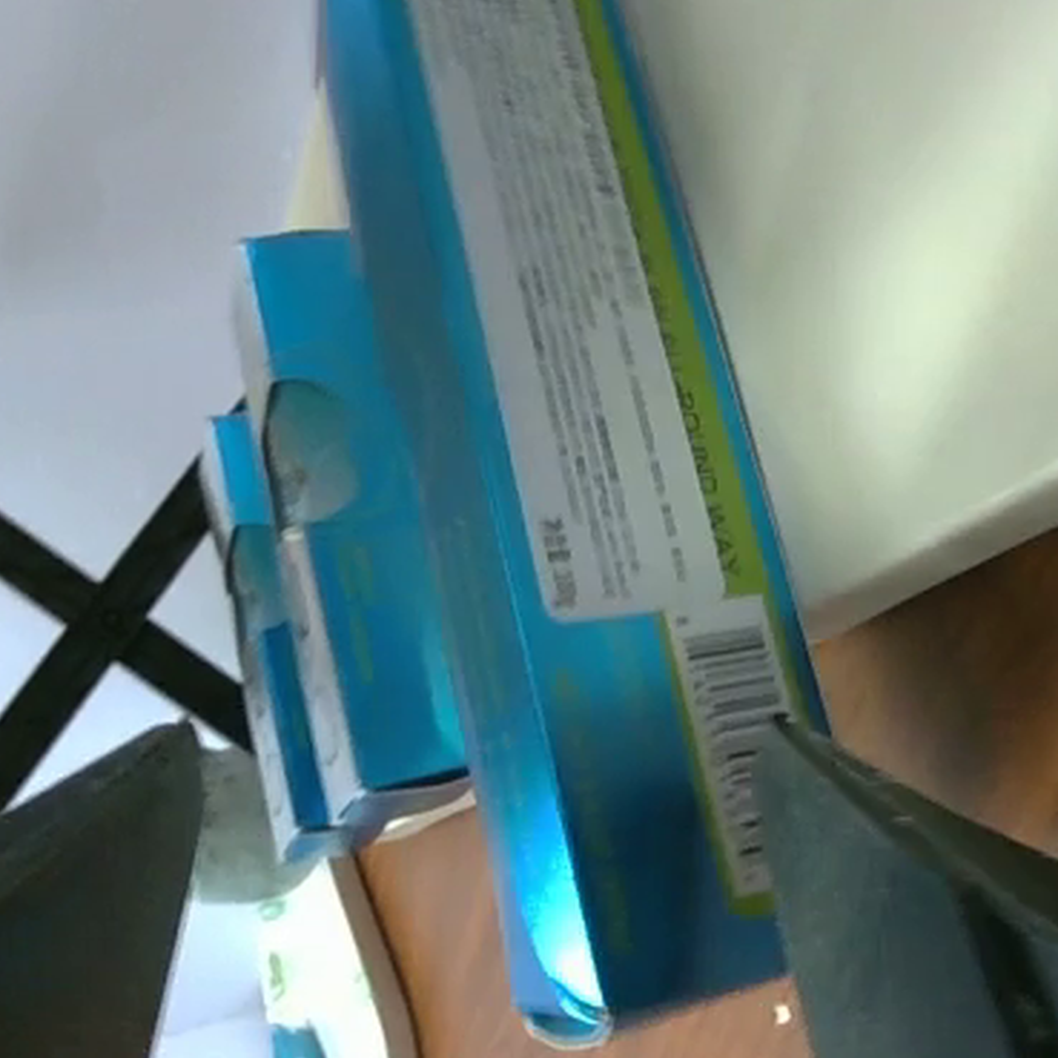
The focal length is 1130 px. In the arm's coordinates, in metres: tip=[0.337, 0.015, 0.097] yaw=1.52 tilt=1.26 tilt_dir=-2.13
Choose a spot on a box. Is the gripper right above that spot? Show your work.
Box: at (626, 649)
Spot straight below the gripper: (994, 651)
Error right in the image ≈ -0.012 m
Error up in the image ≈ 0.004 m
Image right, in the arm's axes = (cos(yaw), sin(yaw)) = (cos(1.52), sin(1.52)) = (0.051, 0.999)
Image up, in the arm's axes = (-sin(yaw), cos(yaw)) = (-0.999, 0.051)
Move = error right × image right + error up × image up = -0.012 × (0.051, 0.999) + 0.004 × (-0.999, 0.051) = (-0.005, -0.012) m
New position = tip + move = (0.337, 0.015) + (-0.005, -0.012) = (0.332, 0.003) m
Length of the move = √((-0.005)² + (-0.012)²) = 0.013 m
Lined up (within 0.02 m)? 0.013 < 0.02, so yes
